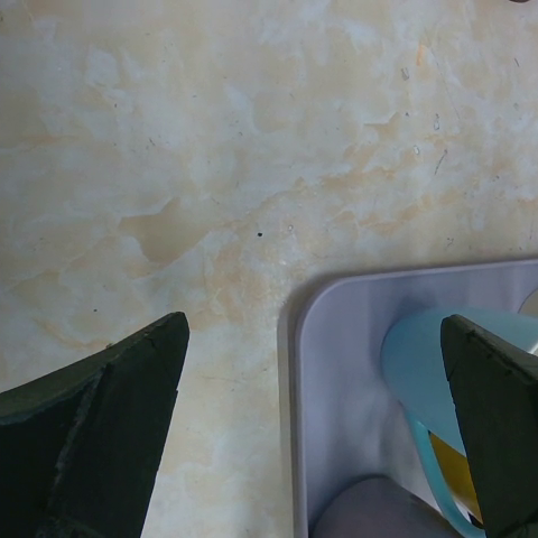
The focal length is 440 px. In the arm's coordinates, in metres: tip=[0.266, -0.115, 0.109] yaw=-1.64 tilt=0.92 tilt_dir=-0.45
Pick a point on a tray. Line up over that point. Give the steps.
Tray: at (352, 436)
Where the gripper would land: (236, 299)
Offset right in the image: about 0.077 m
Offset up in the image: about -0.092 m
Image right, in the arm's axes = (cos(yaw), sin(yaw)) = (cos(-1.64), sin(-1.64)) = (-0.069, -0.998)
Image up, in the arm's axes = (-sin(yaw), cos(yaw)) = (0.998, -0.069)
Move = offset right * image right + offset up * image up = 0.077 * (-0.069, -0.998) + (-0.092) * (0.998, -0.069) = (-0.097, -0.070) m
Goal = tip + move = (0.266, -0.115) + (-0.097, -0.070) = (0.169, -0.185) m
Length of the move = sqrt((-0.097)^2 + (-0.070)^2) = 0.120 m
Lined up already (within 0.02 m)? 0.120 >= 0.02, so no
